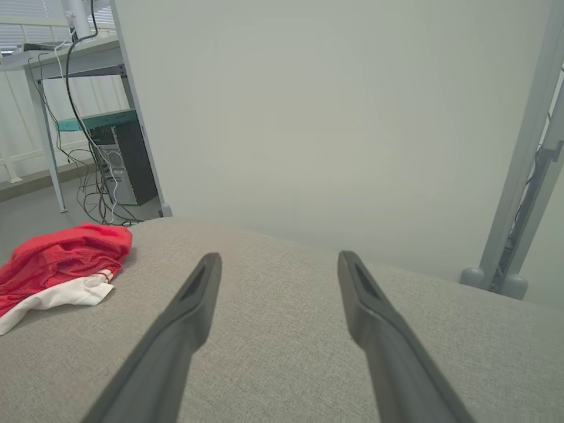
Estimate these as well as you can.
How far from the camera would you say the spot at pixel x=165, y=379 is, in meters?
About 0.059 m from the camera.

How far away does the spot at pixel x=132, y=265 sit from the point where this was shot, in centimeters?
Around 42.5 cm.

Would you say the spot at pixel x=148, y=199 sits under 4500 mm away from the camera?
yep

